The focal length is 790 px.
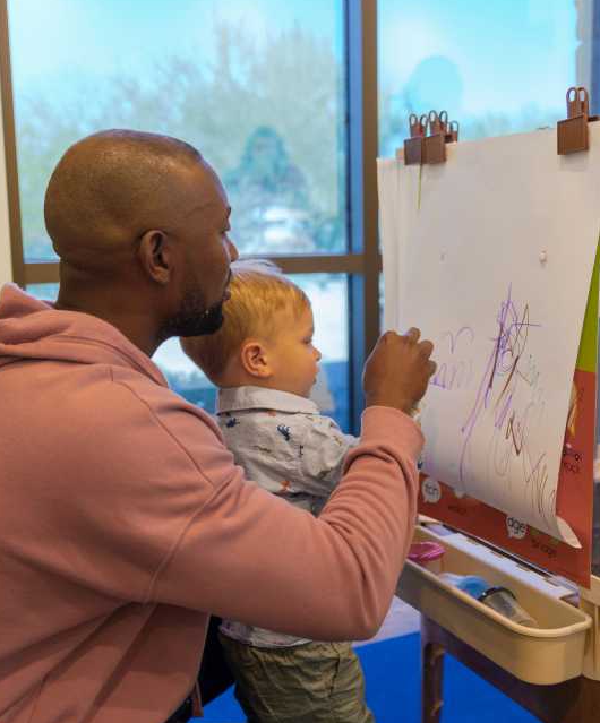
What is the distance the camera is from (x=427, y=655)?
1.37 meters

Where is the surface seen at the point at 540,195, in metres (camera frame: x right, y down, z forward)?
(0.30, -0.21, 1.00)

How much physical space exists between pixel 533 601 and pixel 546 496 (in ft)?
0.56

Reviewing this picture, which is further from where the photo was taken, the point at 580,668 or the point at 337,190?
the point at 337,190

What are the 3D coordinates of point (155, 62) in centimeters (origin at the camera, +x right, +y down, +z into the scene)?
(-46, -95, 252)

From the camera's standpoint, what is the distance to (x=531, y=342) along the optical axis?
1027mm

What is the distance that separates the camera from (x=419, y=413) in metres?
1.27

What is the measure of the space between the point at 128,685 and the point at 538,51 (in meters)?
2.80

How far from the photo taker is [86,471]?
71cm

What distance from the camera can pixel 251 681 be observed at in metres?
1.14

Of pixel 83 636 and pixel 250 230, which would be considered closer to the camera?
pixel 83 636

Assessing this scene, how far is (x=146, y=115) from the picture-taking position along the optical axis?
2.53 metres

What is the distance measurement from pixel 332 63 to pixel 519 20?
29.2 inches

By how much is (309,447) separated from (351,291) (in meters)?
1.79

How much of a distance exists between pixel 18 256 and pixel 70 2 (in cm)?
81

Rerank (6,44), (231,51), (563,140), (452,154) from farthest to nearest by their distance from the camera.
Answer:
1. (231,51)
2. (6,44)
3. (452,154)
4. (563,140)

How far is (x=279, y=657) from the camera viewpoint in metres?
1.11

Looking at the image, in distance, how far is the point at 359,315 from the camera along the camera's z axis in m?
2.81

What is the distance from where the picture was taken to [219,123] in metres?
2.66

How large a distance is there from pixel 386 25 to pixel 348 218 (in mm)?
674

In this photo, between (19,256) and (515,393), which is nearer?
(515,393)

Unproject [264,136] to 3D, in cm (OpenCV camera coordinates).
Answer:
(-12, -78, 274)

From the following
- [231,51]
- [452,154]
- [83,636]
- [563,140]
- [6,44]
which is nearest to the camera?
[83,636]
